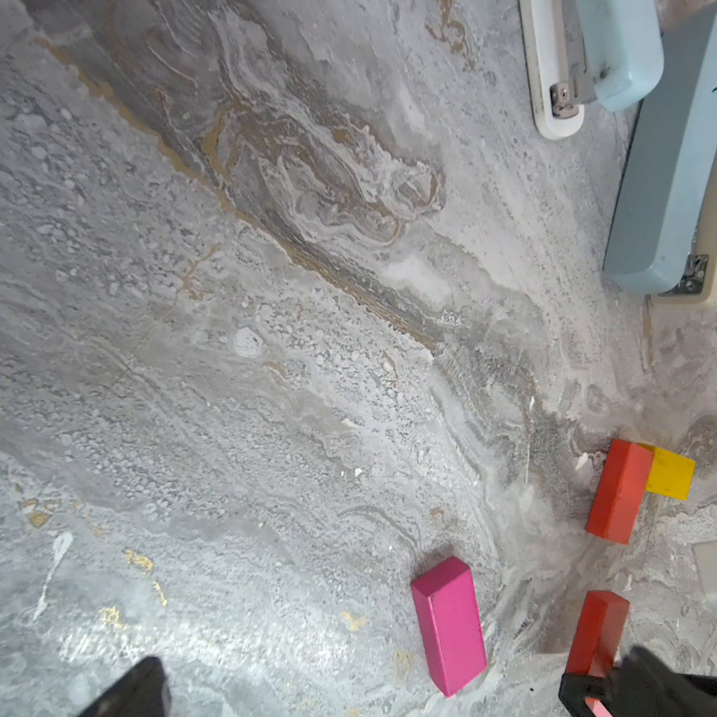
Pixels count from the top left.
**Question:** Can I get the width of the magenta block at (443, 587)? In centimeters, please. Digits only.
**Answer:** 3.1

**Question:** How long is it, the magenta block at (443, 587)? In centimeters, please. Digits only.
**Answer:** 6.2

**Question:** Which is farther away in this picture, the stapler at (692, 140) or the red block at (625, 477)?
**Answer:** red block

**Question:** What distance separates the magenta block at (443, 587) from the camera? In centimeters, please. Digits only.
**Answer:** 21.9

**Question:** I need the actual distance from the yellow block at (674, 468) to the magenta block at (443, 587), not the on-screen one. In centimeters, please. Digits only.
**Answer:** 19.6

